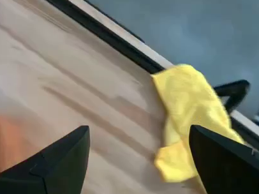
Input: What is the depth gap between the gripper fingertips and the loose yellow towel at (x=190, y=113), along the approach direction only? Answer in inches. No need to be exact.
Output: 10 inches.
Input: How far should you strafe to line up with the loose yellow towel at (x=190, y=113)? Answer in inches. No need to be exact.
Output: Right 4 inches.
